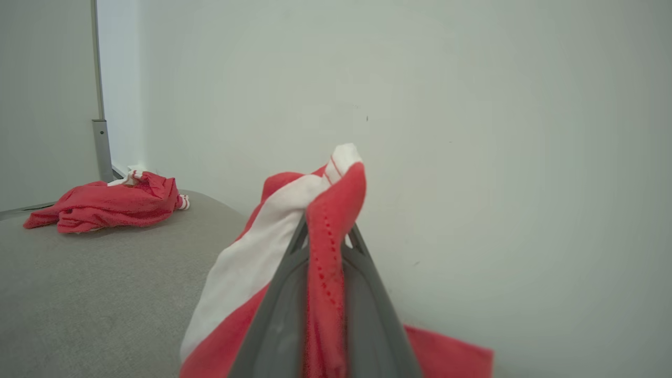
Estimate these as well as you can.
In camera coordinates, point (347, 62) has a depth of 51 cm.
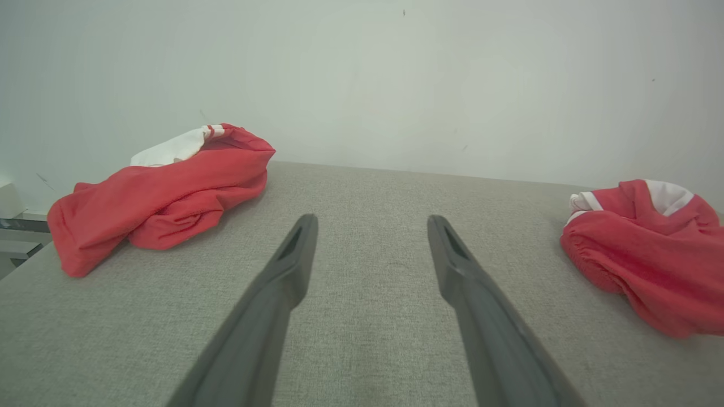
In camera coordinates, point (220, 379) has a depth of 6 cm.
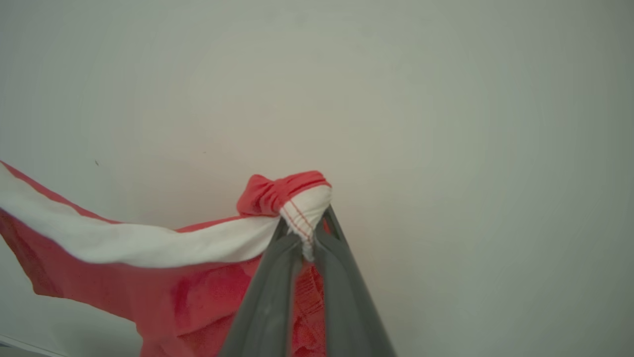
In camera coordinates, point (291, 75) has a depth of 21 cm.
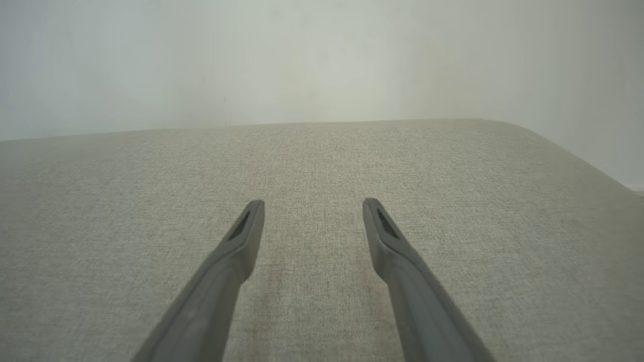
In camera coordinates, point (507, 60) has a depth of 44 cm.
